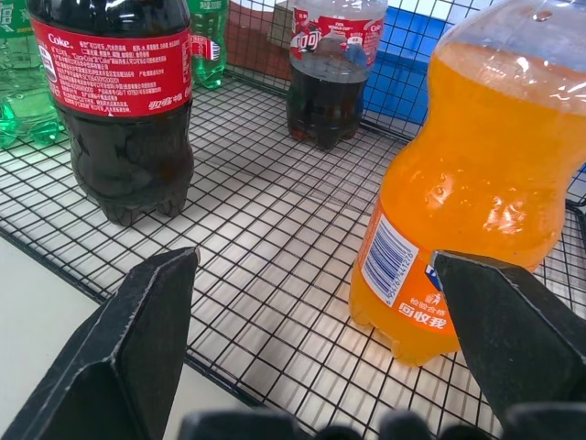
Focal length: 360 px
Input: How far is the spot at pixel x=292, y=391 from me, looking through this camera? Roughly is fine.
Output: It's roughly 15 centimetres from the lens.
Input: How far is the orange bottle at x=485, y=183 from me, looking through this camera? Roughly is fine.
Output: It's roughly 11 centimetres from the lens.
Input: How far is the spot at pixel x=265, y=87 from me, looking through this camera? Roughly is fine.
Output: It's roughly 38 centimetres from the lens.
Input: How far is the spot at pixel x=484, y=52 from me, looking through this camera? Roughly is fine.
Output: It's roughly 10 centimetres from the lens.
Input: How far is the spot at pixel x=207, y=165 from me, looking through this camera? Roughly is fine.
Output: It's roughly 26 centimetres from the lens.
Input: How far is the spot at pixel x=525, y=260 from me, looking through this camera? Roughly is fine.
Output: It's roughly 11 centimetres from the lens.
